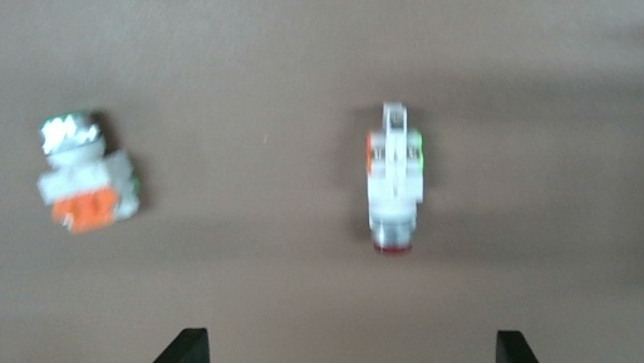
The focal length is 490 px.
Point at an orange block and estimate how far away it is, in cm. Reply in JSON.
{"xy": [88, 184], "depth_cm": 26.6}
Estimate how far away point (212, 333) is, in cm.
32.0
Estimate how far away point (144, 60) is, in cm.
27.6
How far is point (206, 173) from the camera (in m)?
0.294
